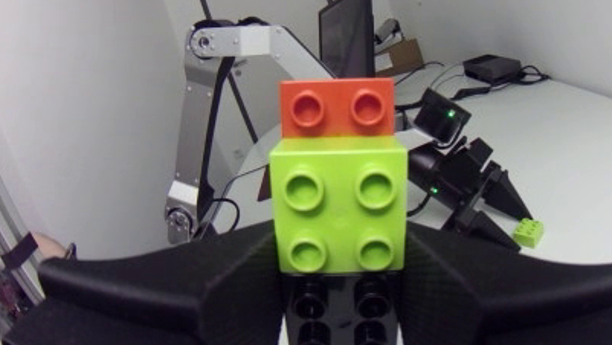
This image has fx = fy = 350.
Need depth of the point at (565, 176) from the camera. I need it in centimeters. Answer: 44.2
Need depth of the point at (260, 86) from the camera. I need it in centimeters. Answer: 294.0
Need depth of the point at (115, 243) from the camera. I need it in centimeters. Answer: 144.4
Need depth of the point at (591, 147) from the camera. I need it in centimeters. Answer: 46.3
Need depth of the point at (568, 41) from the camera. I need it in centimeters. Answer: 66.6
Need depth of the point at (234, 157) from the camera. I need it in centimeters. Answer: 305.6
